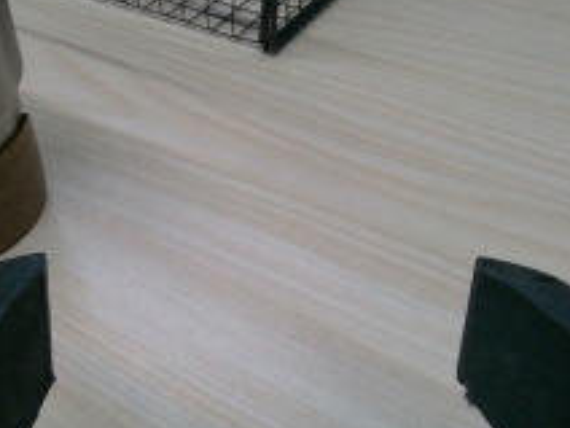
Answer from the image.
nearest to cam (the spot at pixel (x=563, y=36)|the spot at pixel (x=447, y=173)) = The spot at pixel (x=447, y=173)
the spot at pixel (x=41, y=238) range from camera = 17.3 cm
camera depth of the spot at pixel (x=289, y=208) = 19.2 cm
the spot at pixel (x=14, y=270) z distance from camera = 8.3 cm
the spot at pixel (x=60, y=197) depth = 18.6 cm
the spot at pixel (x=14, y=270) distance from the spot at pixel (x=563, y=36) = 28.6 cm
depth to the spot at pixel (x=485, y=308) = 9.4 cm
